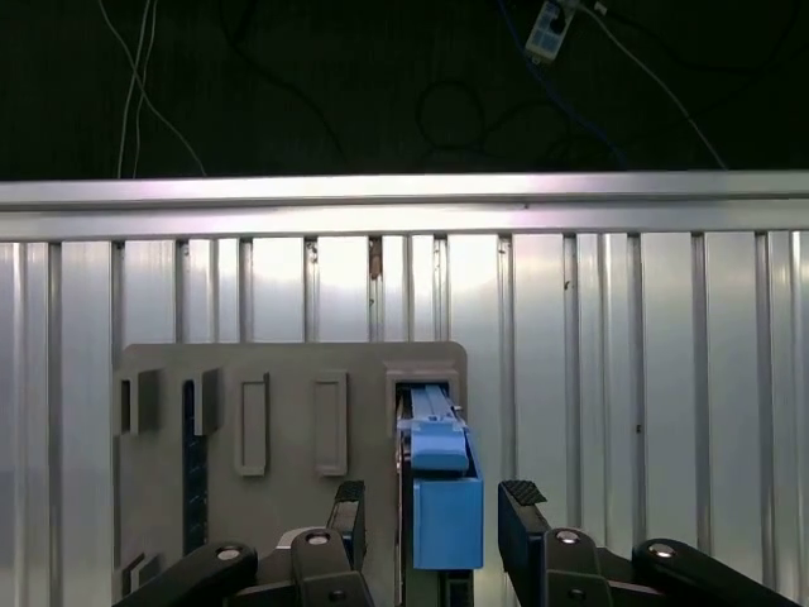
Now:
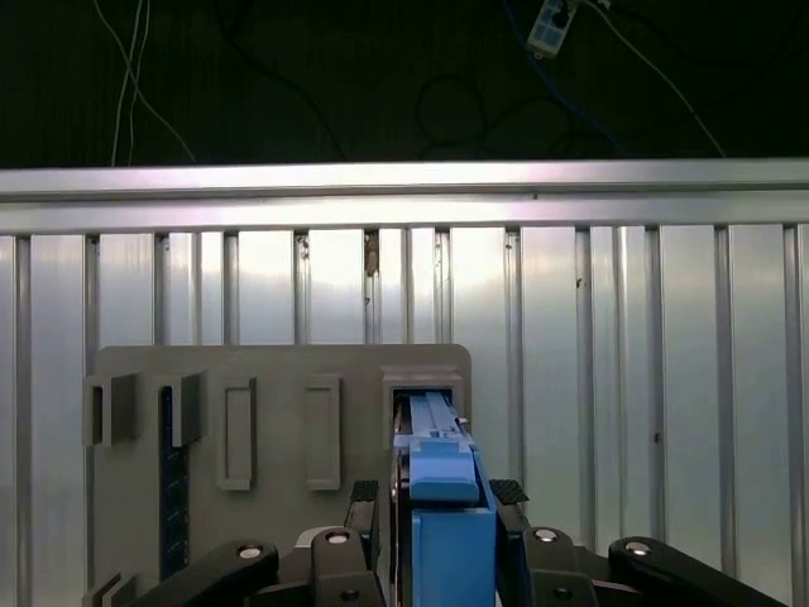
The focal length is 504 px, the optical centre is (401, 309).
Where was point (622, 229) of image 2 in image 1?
[606, 236]
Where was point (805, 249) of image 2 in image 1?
[775, 254]
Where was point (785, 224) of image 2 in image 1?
[757, 231]
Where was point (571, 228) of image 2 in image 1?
[560, 235]
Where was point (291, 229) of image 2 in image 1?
[301, 236]
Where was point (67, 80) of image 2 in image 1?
[75, 84]
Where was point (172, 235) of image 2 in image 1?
[191, 242]
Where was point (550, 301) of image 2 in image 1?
[540, 302]
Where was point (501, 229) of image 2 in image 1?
[494, 236]
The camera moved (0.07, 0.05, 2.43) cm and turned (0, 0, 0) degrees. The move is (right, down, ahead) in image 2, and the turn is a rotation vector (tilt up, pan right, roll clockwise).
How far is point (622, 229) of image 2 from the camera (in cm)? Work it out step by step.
Same point in image 1: (606, 236)
Lens distortion: small
Corrected for the turn = (606, 236) rotated by (0, 0, 0) degrees = (606, 236)
Disparity in x = 606 − 622 = -16 px
Pixels from centre = 606 − 401 = 205 px
Depth = (focal length × move right − pixels from centre × move ahead) ÷ disparity = (504 × 0.07 − 205 × 2.43) ÷ (-16) = (35.28 − 498.15) ÷ (-16) = -462.87 ÷ (-16) = 28.9 cm
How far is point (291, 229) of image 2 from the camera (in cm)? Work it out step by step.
Same point in image 1: (301, 236)
Lens distortion: small
Corrected for the turn = (301, 236) rotated by (0, 0, 0) degrees = (301, 236)
Disparity in x = 301 − 291 = 10 px
Pixels from centre = 301 − 401 = -100 px
Depth = (focal length × move right − pixels from centre × move ahead) ÷ disparity = (504 × 0.07 − (-100) × 2.43) ÷ 10 = (35.28 − (-243)) ÷ 10 = 278.28 ÷ 10 = 27.8 cm
